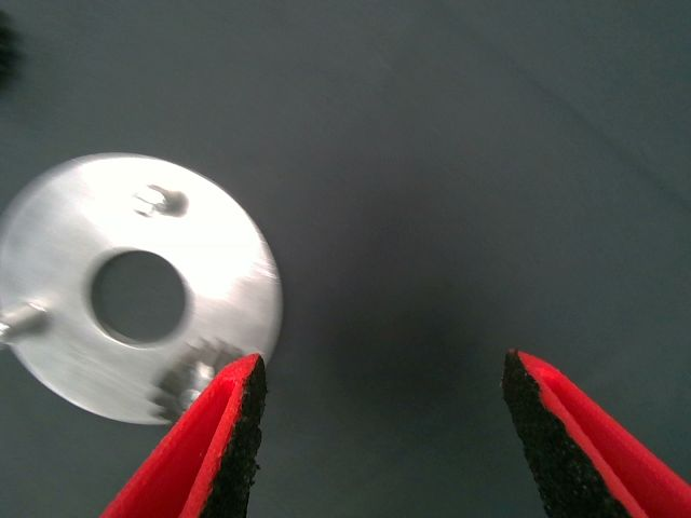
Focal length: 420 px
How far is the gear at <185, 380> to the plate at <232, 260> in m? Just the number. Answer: 0.069
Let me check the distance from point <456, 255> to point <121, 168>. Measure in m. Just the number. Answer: 0.167
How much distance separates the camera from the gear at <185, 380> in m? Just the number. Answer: 0.215
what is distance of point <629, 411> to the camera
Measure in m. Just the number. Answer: 0.245
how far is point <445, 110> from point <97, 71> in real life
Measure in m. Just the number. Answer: 0.162
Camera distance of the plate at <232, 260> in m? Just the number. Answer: 0.203
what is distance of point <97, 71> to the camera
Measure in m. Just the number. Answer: 0.187
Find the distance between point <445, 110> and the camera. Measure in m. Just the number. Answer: 0.201
